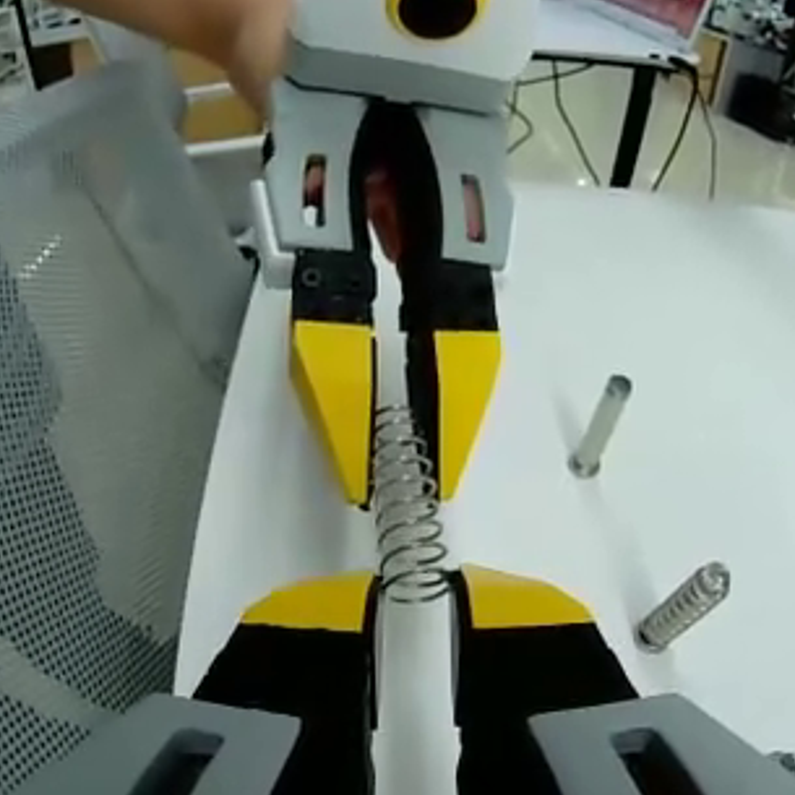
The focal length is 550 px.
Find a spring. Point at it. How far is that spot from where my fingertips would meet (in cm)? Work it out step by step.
Where the fingertips would meet: at (416, 582), depth ≈ 12.5 cm
Spring: at (413, 551), depth ≈ 12.6 cm
Ahead = object depth − fingertip depth = 12.6 − 12.5 = 0.1 cm
Right of the fingertips ≈ -0.1 cm
Down from the fingertips ≈ -0.8 cm
Straight-line distance = √(ahead² + right² + down²) = √(0.1² + (-0.1)² + (-0.8)²) = 0.8 cm
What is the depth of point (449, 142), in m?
0.171
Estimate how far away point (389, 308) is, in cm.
35.9
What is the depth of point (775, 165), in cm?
328.2
